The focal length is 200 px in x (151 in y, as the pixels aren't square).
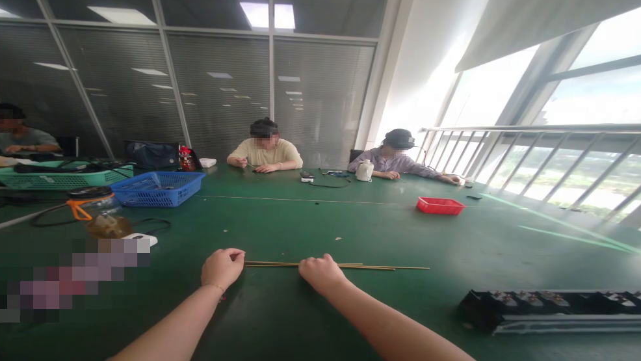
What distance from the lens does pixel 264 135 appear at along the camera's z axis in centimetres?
154.6

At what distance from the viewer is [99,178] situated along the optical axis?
32.12 inches

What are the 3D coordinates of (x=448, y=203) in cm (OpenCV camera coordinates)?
(53.3, 13.4, 89.5)

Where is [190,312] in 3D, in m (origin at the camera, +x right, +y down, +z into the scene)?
(-0.180, 0.242, 0.238)

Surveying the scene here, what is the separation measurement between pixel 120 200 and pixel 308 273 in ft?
2.668

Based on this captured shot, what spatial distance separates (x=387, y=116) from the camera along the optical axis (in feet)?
8.568

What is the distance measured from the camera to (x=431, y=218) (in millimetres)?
788

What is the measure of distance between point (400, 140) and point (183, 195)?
142.0cm

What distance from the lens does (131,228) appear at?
1.575ft

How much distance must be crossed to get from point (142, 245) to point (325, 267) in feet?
1.303

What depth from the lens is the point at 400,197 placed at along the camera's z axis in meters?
1.051

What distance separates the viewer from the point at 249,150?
5.495 ft

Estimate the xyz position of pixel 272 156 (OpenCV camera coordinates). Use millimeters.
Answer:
(-406, -255, 1737)

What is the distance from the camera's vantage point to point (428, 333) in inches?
7.67

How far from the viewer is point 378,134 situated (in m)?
2.657

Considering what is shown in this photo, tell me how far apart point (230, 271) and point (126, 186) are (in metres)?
0.807

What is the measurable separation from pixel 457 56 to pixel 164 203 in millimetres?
2887

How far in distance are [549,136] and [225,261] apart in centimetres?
191.5
